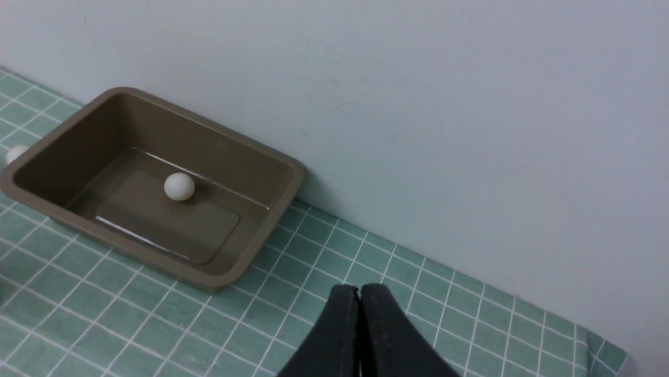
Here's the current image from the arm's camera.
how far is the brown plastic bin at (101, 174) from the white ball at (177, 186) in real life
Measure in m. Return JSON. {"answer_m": 0.120}
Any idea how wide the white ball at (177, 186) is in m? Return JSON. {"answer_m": 0.040}
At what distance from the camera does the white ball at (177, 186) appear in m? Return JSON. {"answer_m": 0.669}
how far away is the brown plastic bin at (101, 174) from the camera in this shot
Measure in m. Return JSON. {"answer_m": 0.689}
